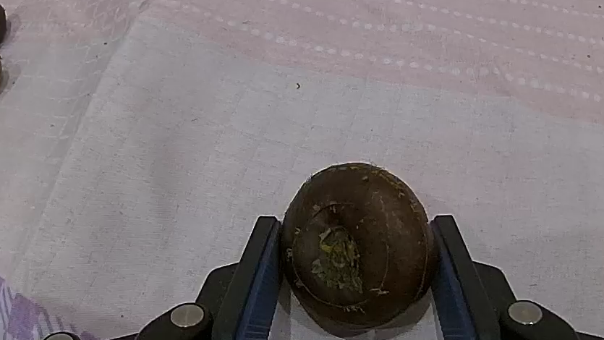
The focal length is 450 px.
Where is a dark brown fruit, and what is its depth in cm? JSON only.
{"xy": [360, 257], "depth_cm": 10.0}
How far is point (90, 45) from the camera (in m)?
0.182
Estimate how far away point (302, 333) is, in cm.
10.6
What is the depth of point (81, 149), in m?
0.140
